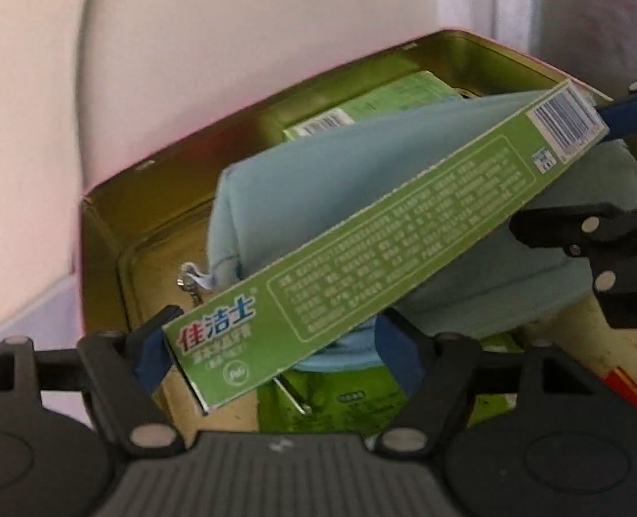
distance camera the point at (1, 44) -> The point at (1, 44) has a depth from the camera of 160 mm.
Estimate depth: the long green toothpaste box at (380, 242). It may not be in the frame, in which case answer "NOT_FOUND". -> The camera is separated from the long green toothpaste box at (380, 242) by 125 mm.
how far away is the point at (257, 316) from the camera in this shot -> The camera sees the point at (257, 316) at a depth of 122 mm.
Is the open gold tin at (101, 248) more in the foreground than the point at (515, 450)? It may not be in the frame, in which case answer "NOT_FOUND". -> No
